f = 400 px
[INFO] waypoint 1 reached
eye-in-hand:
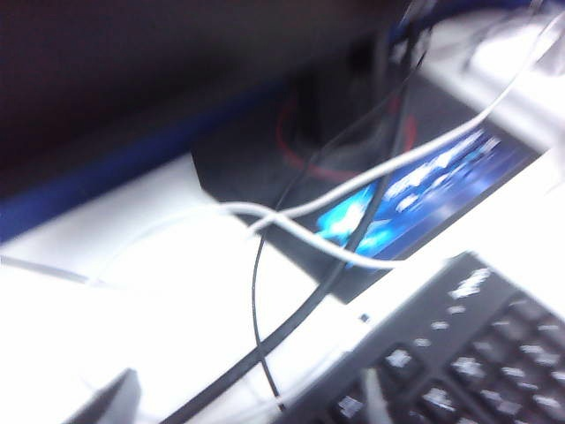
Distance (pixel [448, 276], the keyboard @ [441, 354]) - 2 in
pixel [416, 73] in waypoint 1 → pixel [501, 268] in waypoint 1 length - 9 in
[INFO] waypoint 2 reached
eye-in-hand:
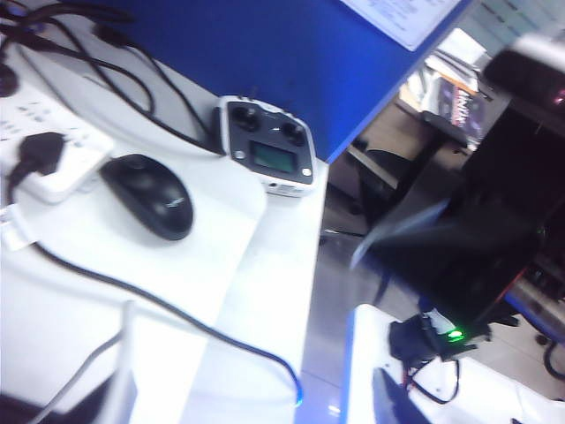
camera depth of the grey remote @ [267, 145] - 24 in
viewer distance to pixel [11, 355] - 12 in
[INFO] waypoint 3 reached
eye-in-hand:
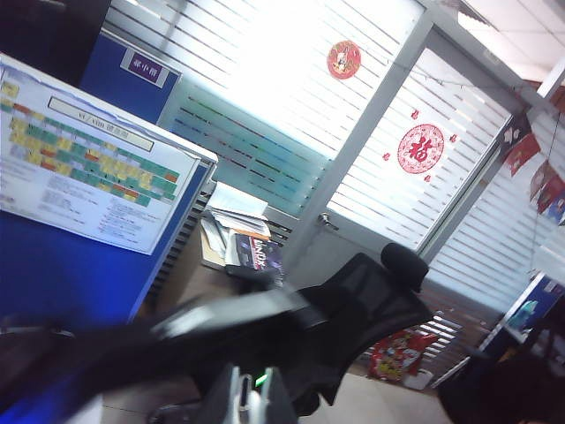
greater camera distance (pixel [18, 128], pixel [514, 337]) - pixel [514, 337]
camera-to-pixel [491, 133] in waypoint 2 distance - 8 in
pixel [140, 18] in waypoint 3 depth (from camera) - 60 in
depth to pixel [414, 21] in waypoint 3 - 69 in
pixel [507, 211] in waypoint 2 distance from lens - 8 in
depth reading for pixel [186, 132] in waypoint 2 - 24 in
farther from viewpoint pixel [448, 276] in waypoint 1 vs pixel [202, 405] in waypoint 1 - pixel [448, 276] in waypoint 1
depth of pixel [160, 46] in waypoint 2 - 25 in
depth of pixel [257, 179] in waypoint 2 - 21 in
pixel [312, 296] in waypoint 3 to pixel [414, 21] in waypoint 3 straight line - 50 in
